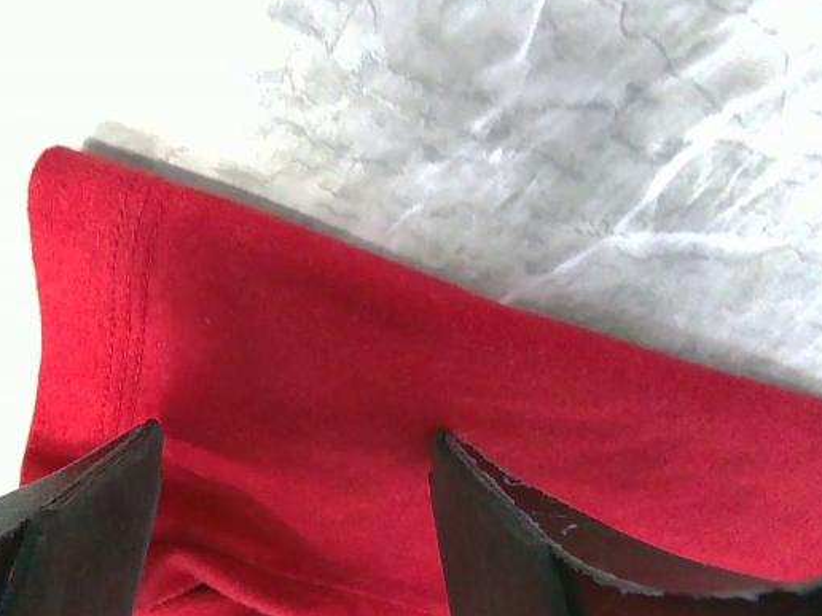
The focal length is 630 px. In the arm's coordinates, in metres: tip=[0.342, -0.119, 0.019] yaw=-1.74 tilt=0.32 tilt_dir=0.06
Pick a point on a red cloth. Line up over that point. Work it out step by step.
Red cloth: pixel (298, 363)
Where the gripper would land: (296, 432)
Error right in the picture ≈ 0.001 m
Error up in the picture ≈ 0.019 m
Picture right, in the arm's axes = (cos(yaw), sin(yaw)) = (cos(-1.74), sin(-1.74)) = (-0.168, -0.986)
Picture up, in the arm's axes = (-sin(yaw), cos(yaw)) = (0.986, -0.168)
Move = error right × picture right + error up × picture up = 0.001 × (-0.168, -0.986) + 0.019 × (0.986, -0.168) = (0.019, -0.004) m
New position = tip + move = (0.342, -0.119) + (0.019, -0.004) = (0.361, -0.123) m
Distance to move = √(0.019² + (-0.004)²) = 0.019 m
Already lined up (within 0.02 m)? 0.019 < 0.02, so yes
